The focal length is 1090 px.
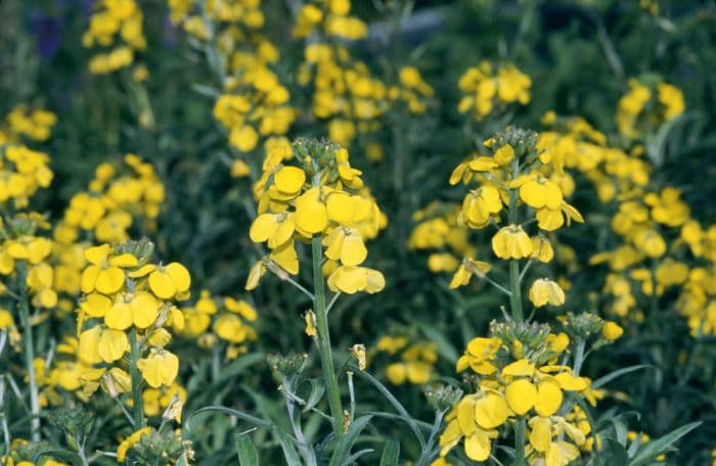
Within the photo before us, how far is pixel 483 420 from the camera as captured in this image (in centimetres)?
205

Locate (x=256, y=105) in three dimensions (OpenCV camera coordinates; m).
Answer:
(-0.37, -0.46, 3.93)

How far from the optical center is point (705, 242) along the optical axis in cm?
338

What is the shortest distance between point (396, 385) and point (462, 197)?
34.1 inches

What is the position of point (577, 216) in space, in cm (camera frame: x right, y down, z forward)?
(49, -4, 243)

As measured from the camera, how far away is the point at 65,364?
303 cm

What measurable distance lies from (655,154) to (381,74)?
5.94 ft

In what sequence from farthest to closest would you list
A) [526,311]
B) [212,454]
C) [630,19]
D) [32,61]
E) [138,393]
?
1. [32,61]
2. [630,19]
3. [526,311]
4. [212,454]
5. [138,393]

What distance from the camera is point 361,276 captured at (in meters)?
2.23

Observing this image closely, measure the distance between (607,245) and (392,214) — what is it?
0.88 m

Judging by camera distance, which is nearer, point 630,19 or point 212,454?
point 212,454

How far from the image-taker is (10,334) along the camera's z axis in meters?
2.95

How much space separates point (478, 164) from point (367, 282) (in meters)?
0.37

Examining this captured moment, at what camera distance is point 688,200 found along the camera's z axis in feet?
13.9

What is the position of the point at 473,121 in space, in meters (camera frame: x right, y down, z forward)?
(0.44, -0.43, 4.23)

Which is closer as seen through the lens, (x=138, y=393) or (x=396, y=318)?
(x=138, y=393)

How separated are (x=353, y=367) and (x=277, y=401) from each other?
133 cm

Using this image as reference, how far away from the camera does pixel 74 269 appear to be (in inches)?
142

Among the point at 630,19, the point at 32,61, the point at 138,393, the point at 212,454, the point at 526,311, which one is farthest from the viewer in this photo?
the point at 32,61

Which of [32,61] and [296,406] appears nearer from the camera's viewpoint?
[296,406]

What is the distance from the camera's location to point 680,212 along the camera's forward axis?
3.41 meters

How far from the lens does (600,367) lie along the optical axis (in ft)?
12.0

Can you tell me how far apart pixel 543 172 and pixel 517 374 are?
1.57 metres
